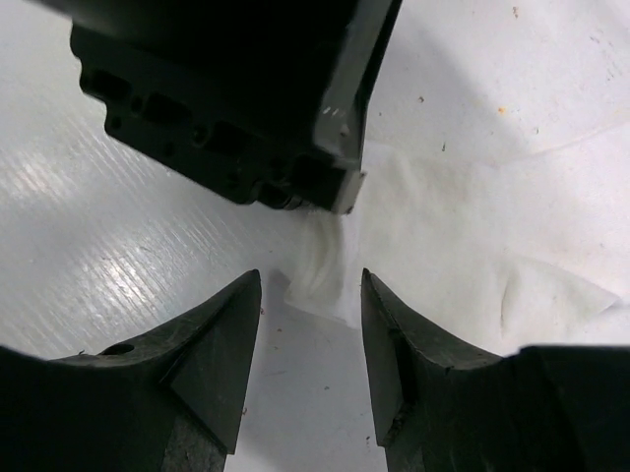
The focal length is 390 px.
point x=79, y=269 depth value: 6.2 inches
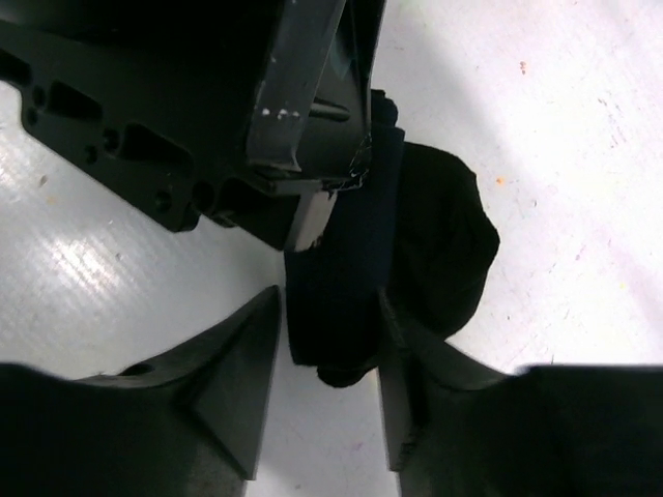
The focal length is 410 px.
point x=88, y=281 depth value: 5.8 inches
